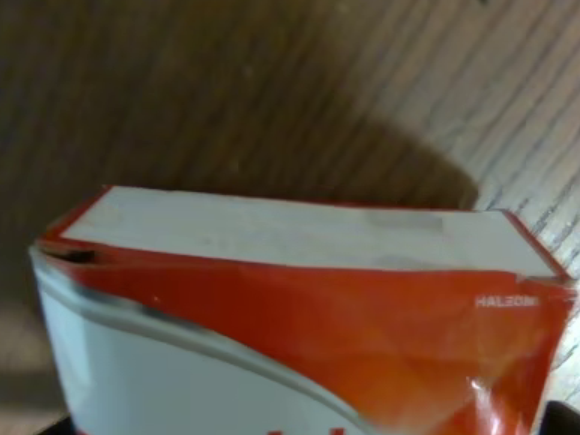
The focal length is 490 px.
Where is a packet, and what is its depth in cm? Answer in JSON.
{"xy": [301, 344], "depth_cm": 5.9}
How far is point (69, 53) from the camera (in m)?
0.073
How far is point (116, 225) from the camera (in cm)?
6.5
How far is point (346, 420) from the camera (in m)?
0.064
